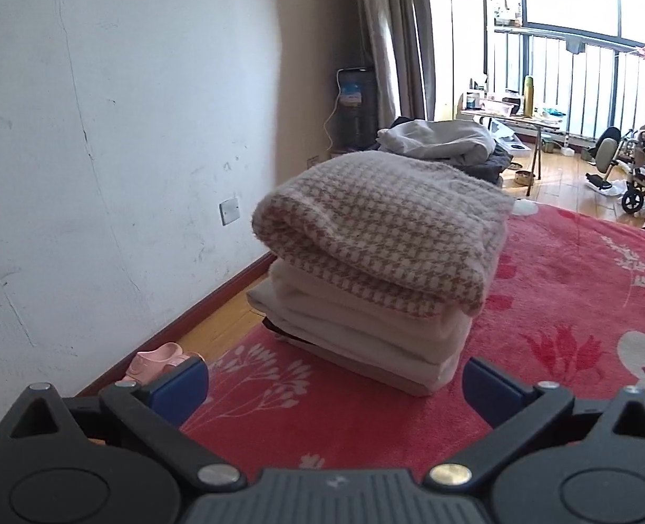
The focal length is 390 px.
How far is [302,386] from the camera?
19.60 inches

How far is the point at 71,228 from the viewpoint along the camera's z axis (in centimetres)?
94.8

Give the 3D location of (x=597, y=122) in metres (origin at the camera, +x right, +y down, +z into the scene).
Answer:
(2.373, -1.234, 2.658)

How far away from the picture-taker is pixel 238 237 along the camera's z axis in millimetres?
1511

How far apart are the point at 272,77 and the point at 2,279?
1229 millimetres

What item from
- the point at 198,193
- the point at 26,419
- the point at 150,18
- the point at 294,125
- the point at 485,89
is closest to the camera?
the point at 26,419

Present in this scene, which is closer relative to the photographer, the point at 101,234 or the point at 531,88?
the point at 101,234

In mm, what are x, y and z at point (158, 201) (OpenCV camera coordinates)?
(-530, -195, 1187)

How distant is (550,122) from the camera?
6.068 ft

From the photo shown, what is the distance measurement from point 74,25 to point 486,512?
48.77 inches

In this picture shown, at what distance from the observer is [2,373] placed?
79.7cm

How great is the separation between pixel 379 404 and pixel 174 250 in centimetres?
101.9

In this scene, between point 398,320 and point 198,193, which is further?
point 198,193

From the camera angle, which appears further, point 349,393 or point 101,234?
point 101,234

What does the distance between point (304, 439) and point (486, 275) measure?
27.2 centimetres

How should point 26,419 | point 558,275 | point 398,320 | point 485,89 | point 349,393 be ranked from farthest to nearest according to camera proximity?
point 485,89
point 558,275
point 349,393
point 398,320
point 26,419

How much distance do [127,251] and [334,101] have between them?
1212 millimetres

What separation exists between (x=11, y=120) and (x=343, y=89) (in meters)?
1.38

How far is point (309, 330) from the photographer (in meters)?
0.50

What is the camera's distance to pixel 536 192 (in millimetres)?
2154

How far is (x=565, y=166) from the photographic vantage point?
2539 mm

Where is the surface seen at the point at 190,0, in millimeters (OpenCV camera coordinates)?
(-452, -885, 1064)

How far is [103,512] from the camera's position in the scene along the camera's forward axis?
4.6cm
